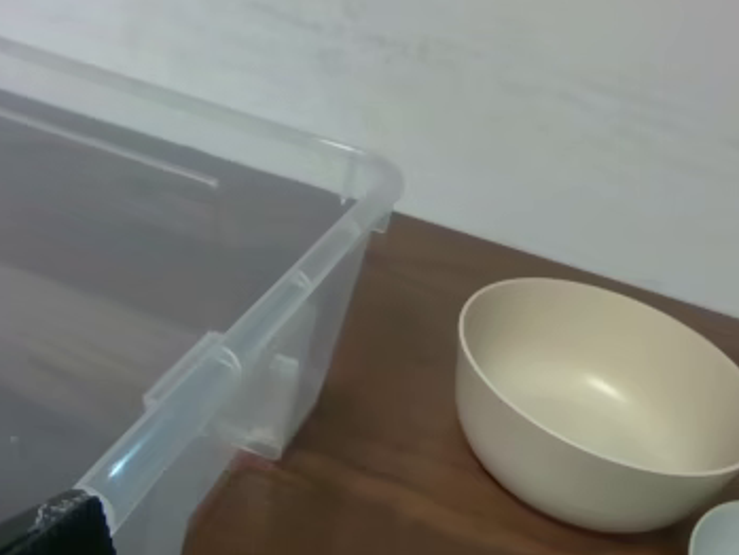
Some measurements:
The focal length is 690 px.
Estimate the extra distance from the camera to pixel column 43, row 30 compared with pixel column 79, row 473. (in mm)
337
Tell me how much more distant pixel column 231, row 90 is than pixel column 485, row 1. (in mm)
98
Tell me which of pixel column 483, row 365 and pixel column 513, row 217 is more distant from the lens.
pixel column 513, row 217
what is distance between pixel column 483, row 365 and pixel column 43, row 30
(in mm)
512
What is the direct line distance between pixel column 513, row 217 and pixel column 282, row 32? (in mm)
243
I want to know how far pixel column 282, row 32 is from the camera. (in mm)
575
